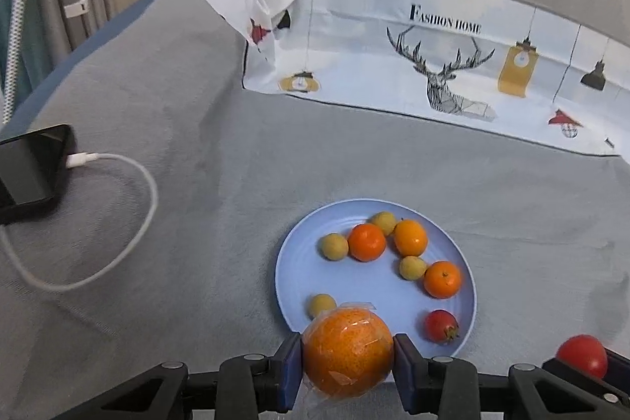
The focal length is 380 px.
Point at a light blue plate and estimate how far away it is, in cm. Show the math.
Position in the image: (303, 272)
Edges: (278, 253), (475, 292)
Span in pixels = √((475 - 278)² + (292 - 253)²) = 201 px
True span ≈ 19.6 cm
Depth = focal length · true span / span in pixels = 380 · 19.6 / 201 = 37.1 cm
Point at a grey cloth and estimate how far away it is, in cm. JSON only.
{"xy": [568, 245], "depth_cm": 44.4}
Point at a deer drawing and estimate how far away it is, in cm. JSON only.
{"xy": [443, 99], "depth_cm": 56.6}
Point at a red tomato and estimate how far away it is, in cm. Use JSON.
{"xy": [582, 351], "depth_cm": 16.1}
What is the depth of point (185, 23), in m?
0.328
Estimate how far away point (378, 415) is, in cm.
29.9
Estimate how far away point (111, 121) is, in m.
0.239
